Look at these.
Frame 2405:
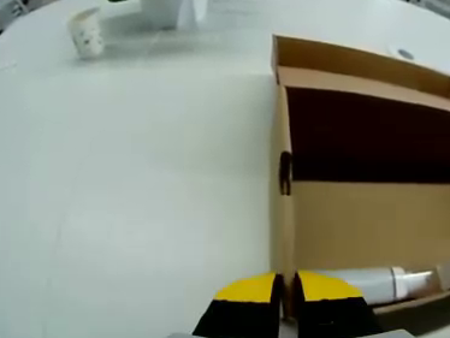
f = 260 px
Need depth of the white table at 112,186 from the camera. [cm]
24.8 centimetres
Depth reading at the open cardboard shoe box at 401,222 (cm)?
19.0 centimetres
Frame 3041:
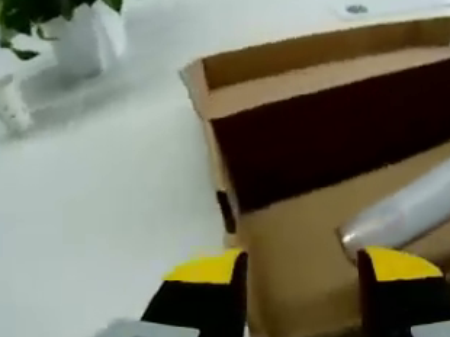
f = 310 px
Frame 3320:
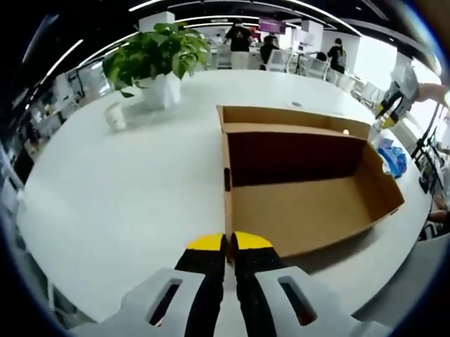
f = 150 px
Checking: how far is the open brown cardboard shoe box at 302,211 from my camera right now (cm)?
20.0 centimetres
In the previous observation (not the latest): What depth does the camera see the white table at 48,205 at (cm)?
32.8 centimetres
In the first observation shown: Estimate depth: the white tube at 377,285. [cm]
15.2 centimetres
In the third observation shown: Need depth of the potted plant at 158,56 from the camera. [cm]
28.7 centimetres
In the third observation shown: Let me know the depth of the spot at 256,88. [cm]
56.8 centimetres
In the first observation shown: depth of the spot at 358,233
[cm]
19.1 centimetres
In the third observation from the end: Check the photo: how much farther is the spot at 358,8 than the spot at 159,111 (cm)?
23.7 centimetres
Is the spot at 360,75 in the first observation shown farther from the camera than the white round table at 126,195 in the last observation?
yes
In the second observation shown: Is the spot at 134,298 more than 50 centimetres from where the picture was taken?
no
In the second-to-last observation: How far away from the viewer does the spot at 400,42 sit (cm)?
33.3 centimetres
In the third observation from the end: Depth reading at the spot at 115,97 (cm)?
33.3 centimetres
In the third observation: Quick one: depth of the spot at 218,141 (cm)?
32.3 centimetres
